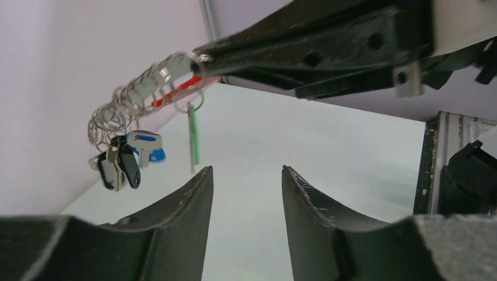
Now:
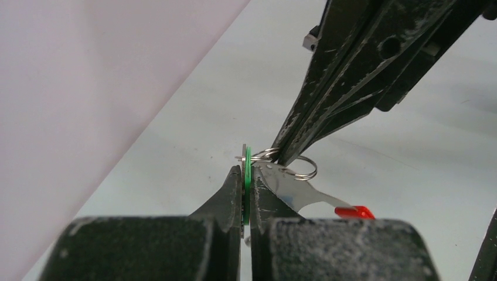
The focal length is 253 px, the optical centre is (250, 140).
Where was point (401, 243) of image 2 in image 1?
on the gripper
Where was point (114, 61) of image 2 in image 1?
[59, 128]
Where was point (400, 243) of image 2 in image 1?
on the gripper
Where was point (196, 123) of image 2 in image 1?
[135, 199]
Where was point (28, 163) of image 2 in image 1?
out of view
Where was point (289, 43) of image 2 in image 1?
[234, 131]
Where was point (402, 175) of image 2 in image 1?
hidden
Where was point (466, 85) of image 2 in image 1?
[371, 179]
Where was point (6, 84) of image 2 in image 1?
out of view
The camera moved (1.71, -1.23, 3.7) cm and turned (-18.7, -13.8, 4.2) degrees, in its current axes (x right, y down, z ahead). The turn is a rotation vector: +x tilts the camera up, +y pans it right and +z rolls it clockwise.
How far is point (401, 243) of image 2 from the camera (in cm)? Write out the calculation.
Same point in image 1: it moves with the camera, so can't triangulate
Estimated depth ≈ 3.2 cm
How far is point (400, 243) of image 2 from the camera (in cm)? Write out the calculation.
Same point in image 1: it moves with the camera, so can't triangulate
Estimated depth ≈ 3.2 cm
